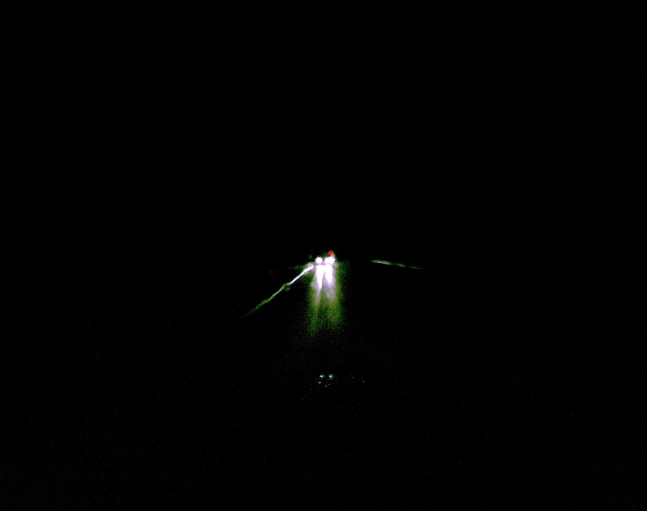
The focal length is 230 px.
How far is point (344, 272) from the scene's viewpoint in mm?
20738

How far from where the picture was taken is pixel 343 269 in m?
24.0

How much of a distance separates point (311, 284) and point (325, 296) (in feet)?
13.8

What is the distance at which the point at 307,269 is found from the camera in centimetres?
2674

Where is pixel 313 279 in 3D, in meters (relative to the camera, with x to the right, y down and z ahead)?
(-0.83, 1.54, 16.38)

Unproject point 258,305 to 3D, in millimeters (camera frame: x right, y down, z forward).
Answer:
(-2150, 1539, 7417)

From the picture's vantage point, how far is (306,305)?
7.78 meters

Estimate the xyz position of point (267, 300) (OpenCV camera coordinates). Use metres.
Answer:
(-2.13, 1.57, 8.42)

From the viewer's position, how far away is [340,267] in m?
28.4

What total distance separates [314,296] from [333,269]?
16000 millimetres

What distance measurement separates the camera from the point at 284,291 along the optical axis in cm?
1151

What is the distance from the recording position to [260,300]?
801cm

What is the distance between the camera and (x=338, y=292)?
10199mm

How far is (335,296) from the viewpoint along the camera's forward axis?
946 centimetres
